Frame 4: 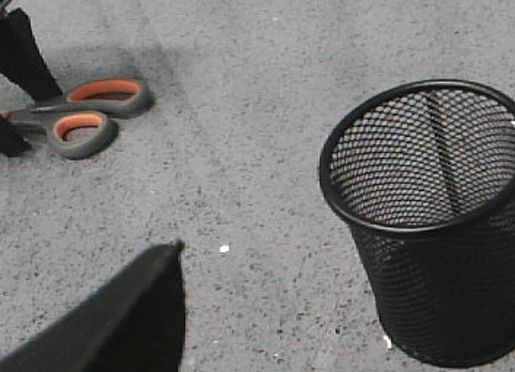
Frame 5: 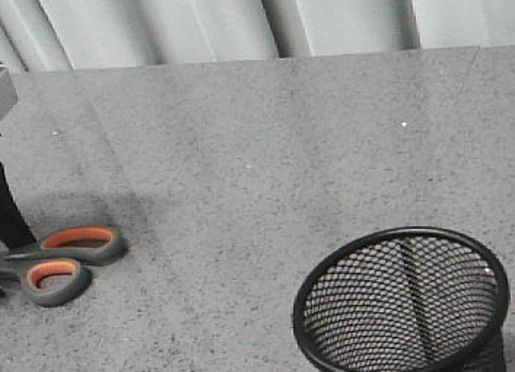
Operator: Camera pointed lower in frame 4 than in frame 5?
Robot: yes
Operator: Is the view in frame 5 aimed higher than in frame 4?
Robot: yes
